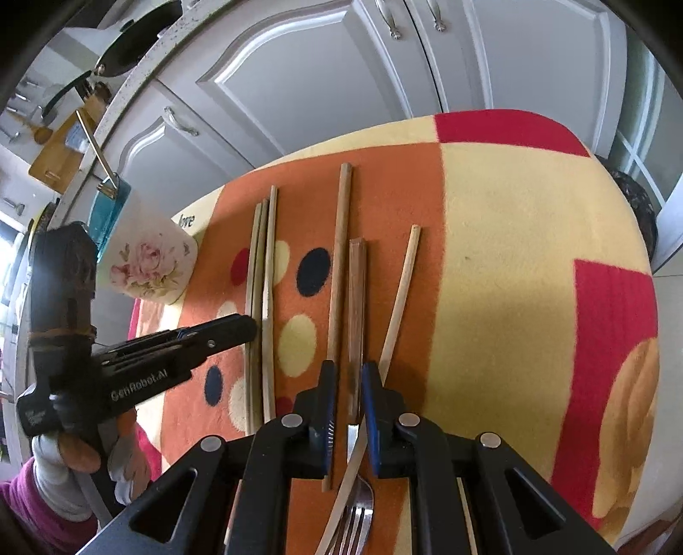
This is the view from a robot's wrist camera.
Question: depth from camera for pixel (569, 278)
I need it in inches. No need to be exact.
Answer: 4in.

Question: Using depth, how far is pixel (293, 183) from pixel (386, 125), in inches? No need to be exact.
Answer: 4in.

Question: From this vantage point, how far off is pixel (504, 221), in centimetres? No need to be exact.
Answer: 13cm.

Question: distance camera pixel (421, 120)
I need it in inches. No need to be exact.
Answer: 7in.

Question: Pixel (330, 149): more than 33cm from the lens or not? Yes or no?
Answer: No.

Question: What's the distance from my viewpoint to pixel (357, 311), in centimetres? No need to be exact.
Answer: 16cm.

